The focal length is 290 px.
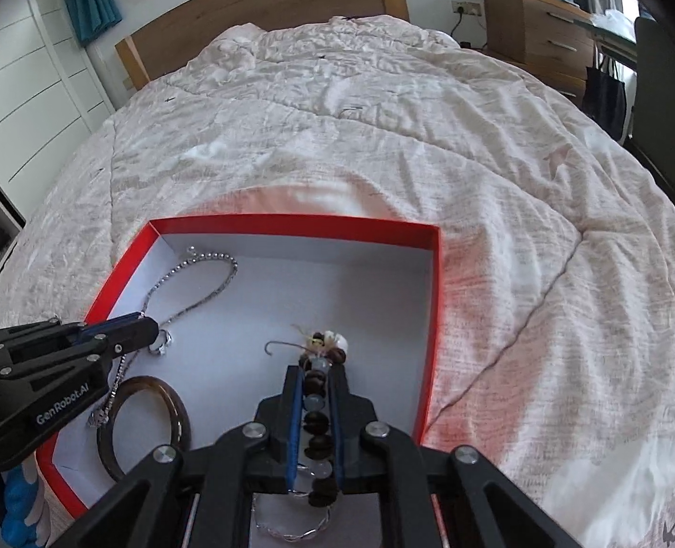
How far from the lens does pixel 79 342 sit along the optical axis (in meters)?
0.111

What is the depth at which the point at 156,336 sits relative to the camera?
0.161 meters

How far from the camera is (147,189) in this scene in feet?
0.982

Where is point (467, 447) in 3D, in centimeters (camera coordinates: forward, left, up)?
(6.5, -3.8, -4.7)

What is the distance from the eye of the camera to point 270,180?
8.45 inches

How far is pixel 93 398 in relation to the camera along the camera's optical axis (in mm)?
87

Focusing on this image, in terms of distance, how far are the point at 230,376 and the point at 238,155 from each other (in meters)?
0.252

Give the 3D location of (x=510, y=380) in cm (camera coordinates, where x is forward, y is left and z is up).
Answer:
(10.9, -7.9, -4.6)

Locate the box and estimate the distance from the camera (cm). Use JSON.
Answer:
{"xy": [297, 223], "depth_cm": 15.9}

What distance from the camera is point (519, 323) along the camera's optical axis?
0.415 feet

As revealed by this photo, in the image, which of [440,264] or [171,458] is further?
[440,264]

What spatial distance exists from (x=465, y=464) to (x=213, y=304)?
0.537 feet

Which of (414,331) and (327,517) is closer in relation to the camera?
(327,517)

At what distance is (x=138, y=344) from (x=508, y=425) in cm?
20.1

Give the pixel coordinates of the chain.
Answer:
(207,282)

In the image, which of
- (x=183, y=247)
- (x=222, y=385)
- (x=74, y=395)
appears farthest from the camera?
(x=183, y=247)

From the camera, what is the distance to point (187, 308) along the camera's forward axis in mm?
175

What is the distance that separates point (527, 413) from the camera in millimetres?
93

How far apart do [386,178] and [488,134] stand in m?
0.128

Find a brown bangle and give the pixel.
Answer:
(150, 424)

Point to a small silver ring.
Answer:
(163,346)
